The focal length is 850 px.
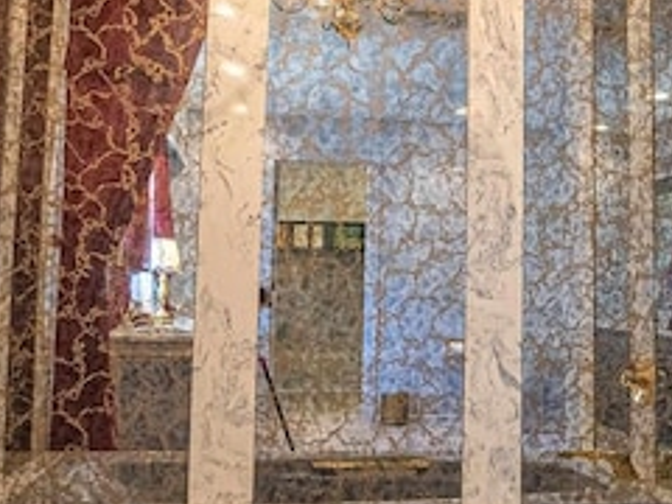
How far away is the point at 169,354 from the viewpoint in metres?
2.05

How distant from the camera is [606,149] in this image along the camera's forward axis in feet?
7.06

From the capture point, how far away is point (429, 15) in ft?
6.91

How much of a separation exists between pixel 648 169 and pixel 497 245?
18.4 inches

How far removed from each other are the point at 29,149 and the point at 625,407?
1.60m

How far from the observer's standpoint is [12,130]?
207 centimetres

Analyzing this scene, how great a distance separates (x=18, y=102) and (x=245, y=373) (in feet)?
2.76

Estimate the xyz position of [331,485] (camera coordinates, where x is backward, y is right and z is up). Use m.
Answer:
(-2.07, 0.00, -0.56)

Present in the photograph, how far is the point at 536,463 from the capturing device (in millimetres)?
2092

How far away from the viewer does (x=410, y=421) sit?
2.10m

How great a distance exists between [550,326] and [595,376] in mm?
175

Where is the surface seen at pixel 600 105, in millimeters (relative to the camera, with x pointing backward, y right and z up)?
(-2152, 696, 385)

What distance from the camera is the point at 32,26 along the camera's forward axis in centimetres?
208

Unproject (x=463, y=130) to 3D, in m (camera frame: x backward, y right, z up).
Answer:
(-2.10, 0.33, 0.31)

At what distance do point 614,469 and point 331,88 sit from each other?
3.94 feet

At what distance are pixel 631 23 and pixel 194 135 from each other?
1.18 meters

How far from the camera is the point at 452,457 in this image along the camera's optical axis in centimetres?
208

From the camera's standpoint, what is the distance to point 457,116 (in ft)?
6.90
